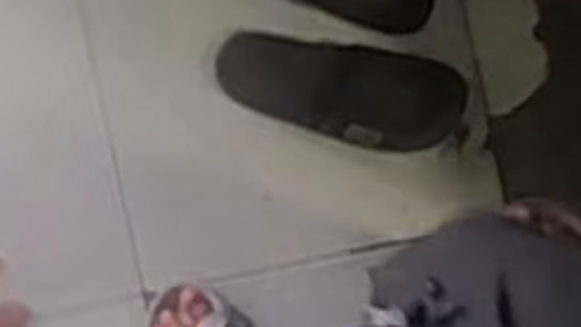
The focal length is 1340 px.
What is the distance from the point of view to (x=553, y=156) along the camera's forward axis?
4.395 ft

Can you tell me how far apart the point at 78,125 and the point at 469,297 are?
773 millimetres

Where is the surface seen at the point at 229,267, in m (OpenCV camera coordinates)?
(-0.062, 0.104, 1.340)

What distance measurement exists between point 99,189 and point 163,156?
0.242 feet

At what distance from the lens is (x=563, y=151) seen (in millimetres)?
1333

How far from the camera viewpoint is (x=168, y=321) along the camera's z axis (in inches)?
52.24

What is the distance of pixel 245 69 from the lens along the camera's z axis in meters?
1.331

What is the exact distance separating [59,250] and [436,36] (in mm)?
436

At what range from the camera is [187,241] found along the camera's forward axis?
4.413ft

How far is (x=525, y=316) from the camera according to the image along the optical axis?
0.624 m

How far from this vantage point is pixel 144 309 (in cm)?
133.6

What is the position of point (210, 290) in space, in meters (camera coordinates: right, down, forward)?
(-0.080, 0.127, 1.336)

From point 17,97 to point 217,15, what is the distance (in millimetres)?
224

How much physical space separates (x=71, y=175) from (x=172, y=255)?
0.438 ft

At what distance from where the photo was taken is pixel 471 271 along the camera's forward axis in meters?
0.666

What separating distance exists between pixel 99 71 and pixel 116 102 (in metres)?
0.035

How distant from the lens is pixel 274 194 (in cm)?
133.5

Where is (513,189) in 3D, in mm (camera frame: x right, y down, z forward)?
(223, 26, 1361)
